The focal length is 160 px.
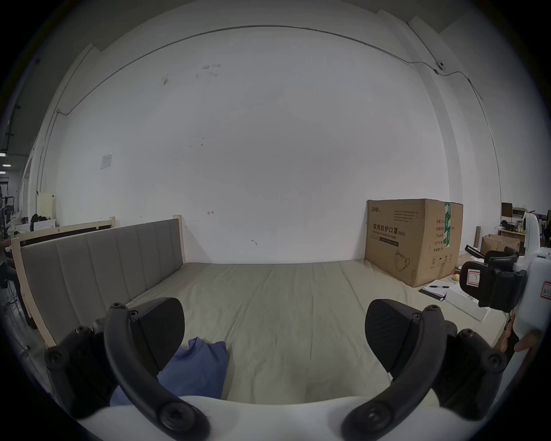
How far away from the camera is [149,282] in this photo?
69.6 cm

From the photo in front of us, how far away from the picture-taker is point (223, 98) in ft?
3.564

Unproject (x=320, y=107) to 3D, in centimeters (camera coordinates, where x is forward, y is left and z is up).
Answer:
(113.0, -37.9, 95.8)

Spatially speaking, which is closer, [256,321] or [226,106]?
[256,321]

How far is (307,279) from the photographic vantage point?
91.6 centimetres

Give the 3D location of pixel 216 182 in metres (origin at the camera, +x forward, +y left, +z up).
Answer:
(1.156, 0.448, 0.290)

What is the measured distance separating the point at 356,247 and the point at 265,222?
2.558 ft

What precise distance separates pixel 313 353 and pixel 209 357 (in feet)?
0.984

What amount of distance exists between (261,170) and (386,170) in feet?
3.601

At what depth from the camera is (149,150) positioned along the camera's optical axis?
1084mm

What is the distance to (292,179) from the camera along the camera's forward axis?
46.55 inches

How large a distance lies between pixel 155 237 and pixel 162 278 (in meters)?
0.263

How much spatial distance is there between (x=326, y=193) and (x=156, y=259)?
1254 millimetres

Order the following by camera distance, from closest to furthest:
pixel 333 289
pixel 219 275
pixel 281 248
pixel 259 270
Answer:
pixel 333 289 < pixel 219 275 < pixel 259 270 < pixel 281 248

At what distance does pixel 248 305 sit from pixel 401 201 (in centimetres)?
103.8

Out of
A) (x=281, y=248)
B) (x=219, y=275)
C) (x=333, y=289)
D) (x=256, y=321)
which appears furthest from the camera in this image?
(x=281, y=248)

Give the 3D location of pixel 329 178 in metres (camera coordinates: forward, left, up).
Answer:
(1.192, -0.419, 0.329)

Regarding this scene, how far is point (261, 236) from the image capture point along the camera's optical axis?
120.7cm

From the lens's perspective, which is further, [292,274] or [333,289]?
[292,274]

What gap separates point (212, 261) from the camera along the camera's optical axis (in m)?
1.203

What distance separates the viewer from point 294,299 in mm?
696

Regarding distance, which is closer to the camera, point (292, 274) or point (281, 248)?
point (292, 274)

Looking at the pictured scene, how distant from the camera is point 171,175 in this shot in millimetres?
1124
